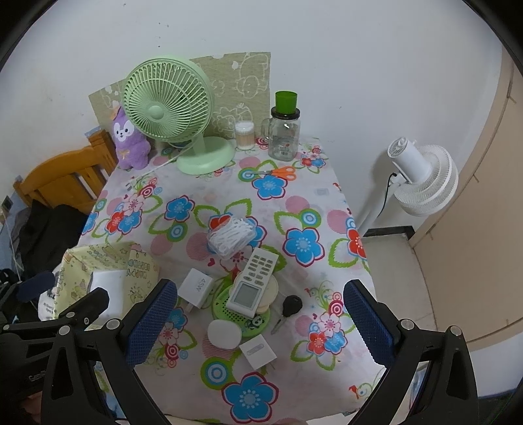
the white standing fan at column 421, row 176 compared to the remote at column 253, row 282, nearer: remote
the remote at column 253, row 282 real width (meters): 0.05
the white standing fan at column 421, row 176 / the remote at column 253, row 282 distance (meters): 0.63
